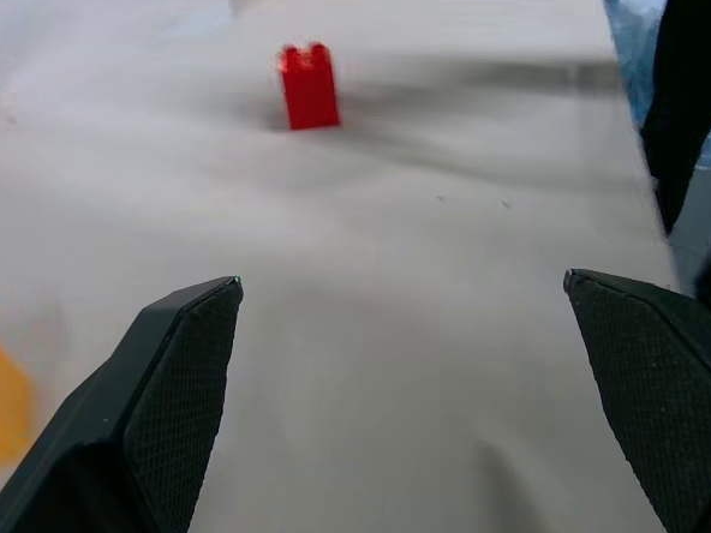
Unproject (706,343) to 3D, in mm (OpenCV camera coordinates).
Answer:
(49, 11, 64)

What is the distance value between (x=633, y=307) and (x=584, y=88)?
11.01 inches

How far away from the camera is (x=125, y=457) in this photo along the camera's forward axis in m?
0.057

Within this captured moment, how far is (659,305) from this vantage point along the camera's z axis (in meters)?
0.073

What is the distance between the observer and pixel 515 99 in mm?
299

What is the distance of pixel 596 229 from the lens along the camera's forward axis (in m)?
0.201

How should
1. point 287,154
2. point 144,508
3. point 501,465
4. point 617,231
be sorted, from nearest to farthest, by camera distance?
point 144,508 < point 501,465 < point 617,231 < point 287,154

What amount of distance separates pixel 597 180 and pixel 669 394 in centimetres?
18.5

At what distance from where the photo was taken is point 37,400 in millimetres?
155

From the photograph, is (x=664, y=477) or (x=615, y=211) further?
(x=615, y=211)

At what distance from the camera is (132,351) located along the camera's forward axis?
67 mm

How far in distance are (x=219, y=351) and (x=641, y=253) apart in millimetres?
174

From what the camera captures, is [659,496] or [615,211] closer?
[659,496]

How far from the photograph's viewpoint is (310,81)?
270 millimetres

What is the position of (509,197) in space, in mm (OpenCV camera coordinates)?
(72, -32, 221)

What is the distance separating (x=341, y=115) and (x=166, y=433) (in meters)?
0.262

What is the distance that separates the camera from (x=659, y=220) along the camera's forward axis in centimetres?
20.4

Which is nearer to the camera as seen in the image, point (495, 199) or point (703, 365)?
point (703, 365)

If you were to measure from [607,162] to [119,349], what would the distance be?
244mm

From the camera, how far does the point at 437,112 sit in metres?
0.292

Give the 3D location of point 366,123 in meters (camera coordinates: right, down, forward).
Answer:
(0.007, -0.088, 0.289)

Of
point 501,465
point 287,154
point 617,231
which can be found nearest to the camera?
point 501,465

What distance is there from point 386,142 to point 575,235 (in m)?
0.119
